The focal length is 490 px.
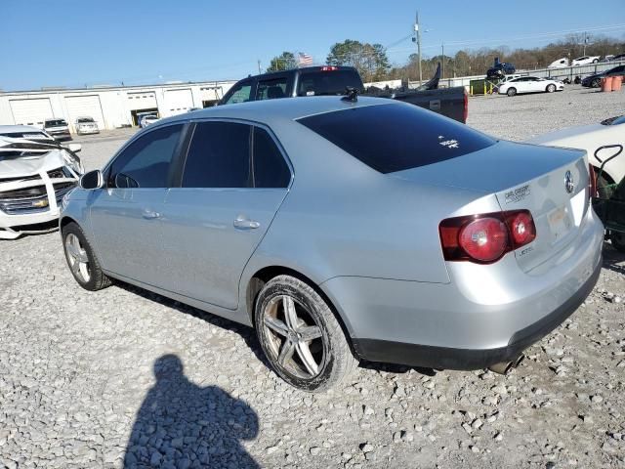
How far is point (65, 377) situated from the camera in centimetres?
339

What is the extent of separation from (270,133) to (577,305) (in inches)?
77.3

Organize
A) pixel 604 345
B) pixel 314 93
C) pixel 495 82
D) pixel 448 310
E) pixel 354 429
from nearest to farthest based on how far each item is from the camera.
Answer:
1. pixel 448 310
2. pixel 354 429
3. pixel 604 345
4. pixel 314 93
5. pixel 495 82

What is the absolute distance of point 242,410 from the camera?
288cm

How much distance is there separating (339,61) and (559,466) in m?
76.3

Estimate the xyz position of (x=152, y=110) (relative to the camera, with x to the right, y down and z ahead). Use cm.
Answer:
(-1933, -1496, 5975)

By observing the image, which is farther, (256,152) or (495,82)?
(495,82)

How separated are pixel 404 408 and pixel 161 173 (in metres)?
2.39

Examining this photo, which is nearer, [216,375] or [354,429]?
[354,429]

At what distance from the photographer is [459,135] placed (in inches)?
126

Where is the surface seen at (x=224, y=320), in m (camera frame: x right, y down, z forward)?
(-0.73, 0.71, 4.06)

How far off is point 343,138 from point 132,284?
2.78 metres

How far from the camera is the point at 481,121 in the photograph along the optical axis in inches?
751

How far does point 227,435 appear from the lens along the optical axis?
8.81ft

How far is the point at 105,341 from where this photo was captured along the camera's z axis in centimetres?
390

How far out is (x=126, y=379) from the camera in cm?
331

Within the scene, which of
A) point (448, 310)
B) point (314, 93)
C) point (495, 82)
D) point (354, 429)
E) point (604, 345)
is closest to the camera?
point (448, 310)

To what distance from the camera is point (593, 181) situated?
12.1 feet

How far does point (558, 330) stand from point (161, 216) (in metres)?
2.88

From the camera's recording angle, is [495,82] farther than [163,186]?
Yes

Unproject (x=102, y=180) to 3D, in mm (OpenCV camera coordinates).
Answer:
(-1811, -466, 4246)

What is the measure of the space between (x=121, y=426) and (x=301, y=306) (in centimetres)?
124

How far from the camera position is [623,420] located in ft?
8.12
